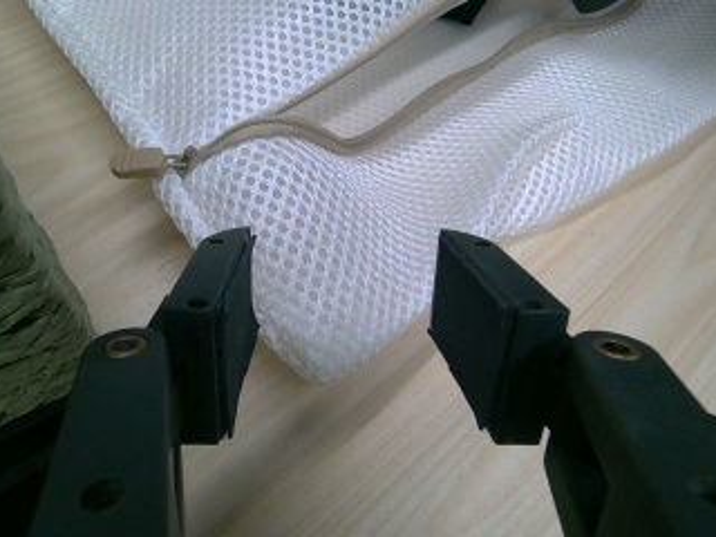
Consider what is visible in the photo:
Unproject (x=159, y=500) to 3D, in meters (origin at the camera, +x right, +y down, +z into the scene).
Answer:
(-0.020, 0.023, 0.046)

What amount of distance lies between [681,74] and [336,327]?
0.218 metres

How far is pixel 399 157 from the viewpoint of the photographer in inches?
7.44

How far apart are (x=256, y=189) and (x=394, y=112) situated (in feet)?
0.265

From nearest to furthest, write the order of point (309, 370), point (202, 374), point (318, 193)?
point (202, 374) → point (309, 370) → point (318, 193)

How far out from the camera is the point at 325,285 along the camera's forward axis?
0.139m

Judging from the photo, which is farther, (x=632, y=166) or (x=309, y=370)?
(x=632, y=166)

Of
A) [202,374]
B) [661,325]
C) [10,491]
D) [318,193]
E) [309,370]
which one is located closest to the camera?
[10,491]

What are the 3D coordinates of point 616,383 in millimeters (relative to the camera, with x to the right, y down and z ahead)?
(34, 16, 68)

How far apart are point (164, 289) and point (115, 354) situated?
0.287 ft

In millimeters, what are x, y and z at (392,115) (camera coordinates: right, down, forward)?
(14, -62, 198)

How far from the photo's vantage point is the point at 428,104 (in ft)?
0.676

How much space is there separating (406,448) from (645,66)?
0.214 meters

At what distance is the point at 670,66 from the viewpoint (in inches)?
9.61

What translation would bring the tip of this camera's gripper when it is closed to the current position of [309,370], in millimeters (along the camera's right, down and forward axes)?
(-12, 21, 20)

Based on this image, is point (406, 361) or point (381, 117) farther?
point (381, 117)

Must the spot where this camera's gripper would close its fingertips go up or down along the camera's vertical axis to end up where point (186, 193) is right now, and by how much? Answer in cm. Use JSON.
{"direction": "up", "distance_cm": 3.2}

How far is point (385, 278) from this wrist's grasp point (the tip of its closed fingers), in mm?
39

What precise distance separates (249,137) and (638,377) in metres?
0.127

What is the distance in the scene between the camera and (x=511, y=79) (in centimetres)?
22.3

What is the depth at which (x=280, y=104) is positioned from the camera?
0.166 m

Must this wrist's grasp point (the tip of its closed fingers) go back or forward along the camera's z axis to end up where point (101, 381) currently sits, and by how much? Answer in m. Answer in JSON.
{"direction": "back", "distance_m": 0.052}

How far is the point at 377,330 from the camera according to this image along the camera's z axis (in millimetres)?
144

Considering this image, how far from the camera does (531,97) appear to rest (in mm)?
216

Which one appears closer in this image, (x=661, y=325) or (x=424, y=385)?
(x=424, y=385)

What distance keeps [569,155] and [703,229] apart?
62 mm

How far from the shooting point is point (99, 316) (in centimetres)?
14.3
